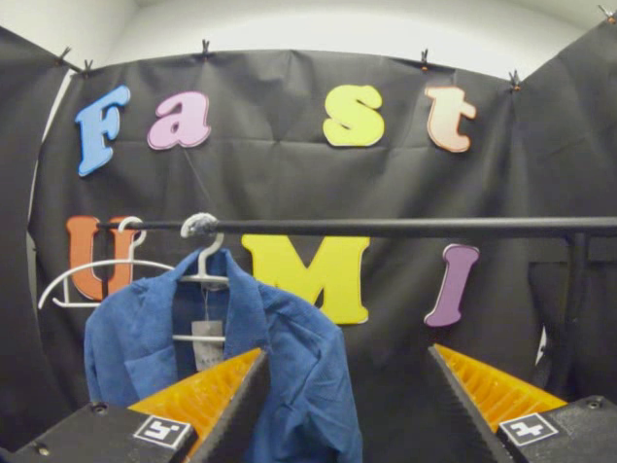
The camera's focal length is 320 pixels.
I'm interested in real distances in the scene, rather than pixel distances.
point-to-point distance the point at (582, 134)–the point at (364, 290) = 84 cm
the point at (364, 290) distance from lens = 84 cm
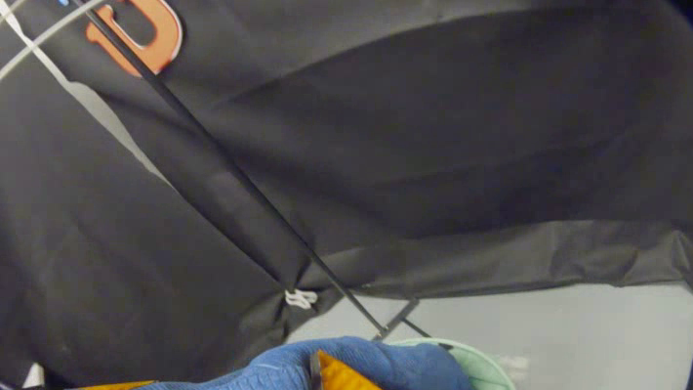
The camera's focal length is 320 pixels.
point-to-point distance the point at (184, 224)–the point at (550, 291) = 101 cm
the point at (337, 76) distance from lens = 42 cm
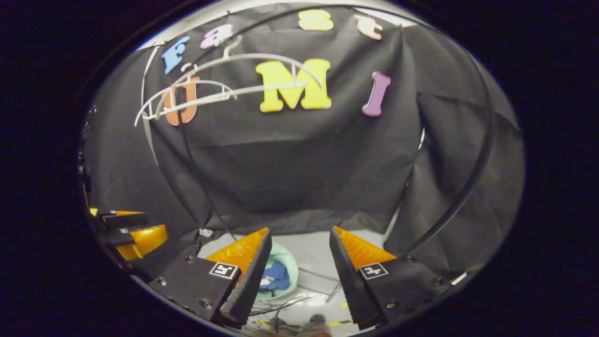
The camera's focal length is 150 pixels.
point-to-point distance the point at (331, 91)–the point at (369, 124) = 27 cm
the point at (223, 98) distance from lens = 52 cm
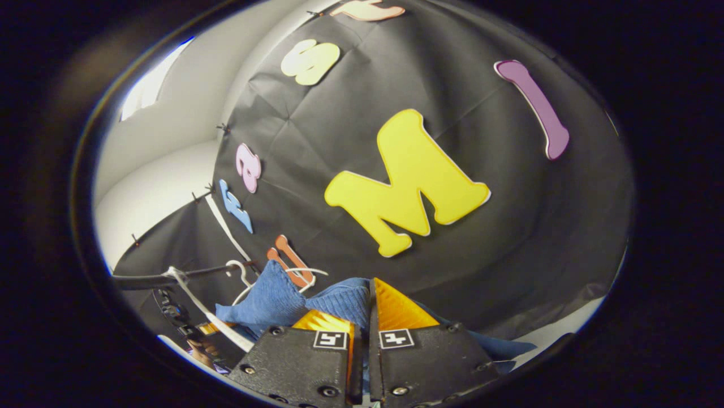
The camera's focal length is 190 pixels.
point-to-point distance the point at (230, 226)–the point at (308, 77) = 104 cm
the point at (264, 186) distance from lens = 63 cm
